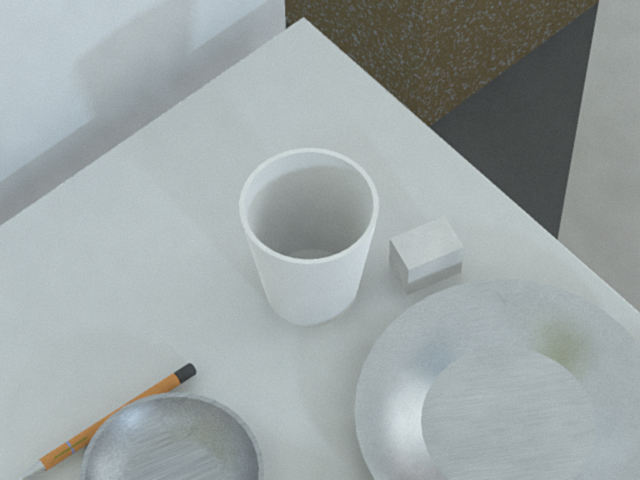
measured depth of point <272, 291>: 1.143 m.
sensor-to-pen at <91, 430> distance: 1.123 m.
the cup at <309, 224> depth: 1.177 m.
